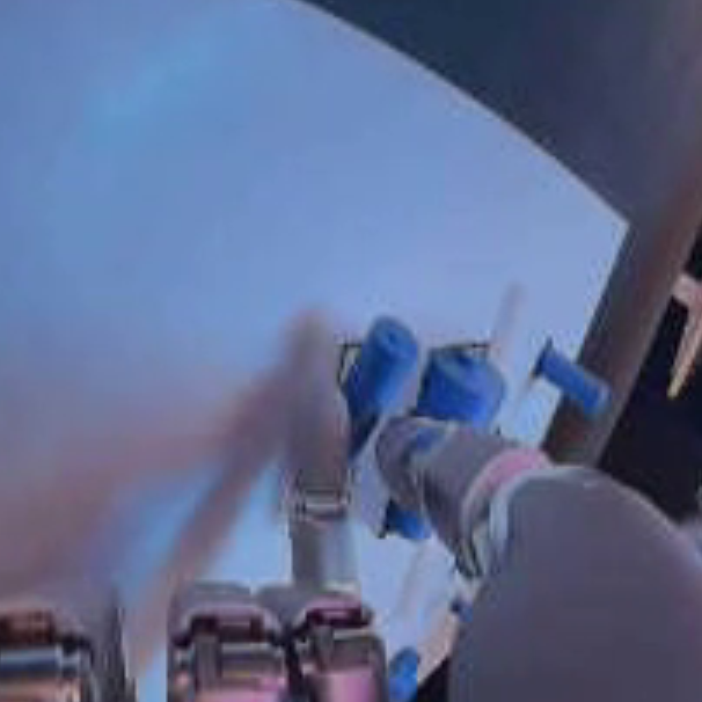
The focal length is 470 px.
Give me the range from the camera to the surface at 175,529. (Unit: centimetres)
12.6 cm.
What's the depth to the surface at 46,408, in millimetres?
91 mm.
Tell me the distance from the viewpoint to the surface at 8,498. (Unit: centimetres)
8.8 cm.
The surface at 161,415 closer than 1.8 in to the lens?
No.
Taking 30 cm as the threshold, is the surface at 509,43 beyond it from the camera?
No.
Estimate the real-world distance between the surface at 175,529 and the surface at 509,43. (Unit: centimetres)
16.9 cm.
